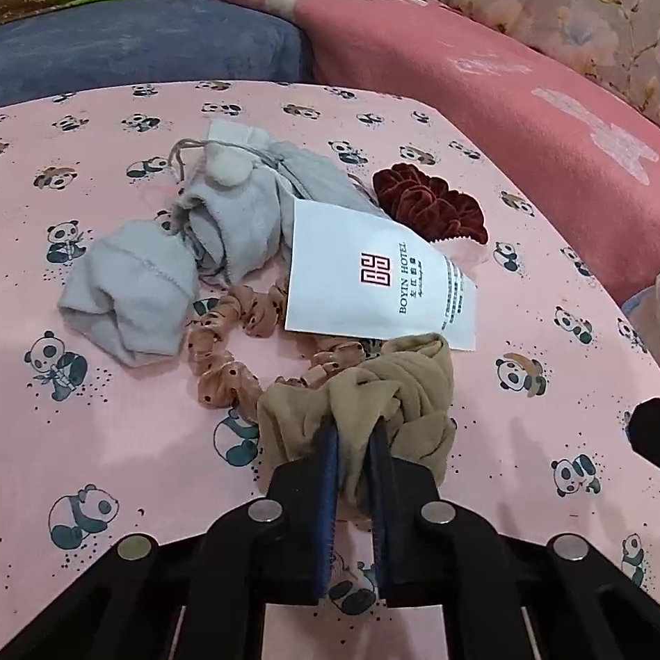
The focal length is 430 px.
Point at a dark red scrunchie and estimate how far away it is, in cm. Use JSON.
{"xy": [430, 201], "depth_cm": 26.0}
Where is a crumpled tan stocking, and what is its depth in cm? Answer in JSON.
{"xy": [387, 397], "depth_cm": 13.9}
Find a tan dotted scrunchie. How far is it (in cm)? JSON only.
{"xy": [236, 352], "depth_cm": 19.0}
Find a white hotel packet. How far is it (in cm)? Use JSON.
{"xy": [379, 279], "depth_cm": 20.0}
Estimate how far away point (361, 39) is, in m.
0.556
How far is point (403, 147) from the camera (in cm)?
36.4
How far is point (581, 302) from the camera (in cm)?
29.1
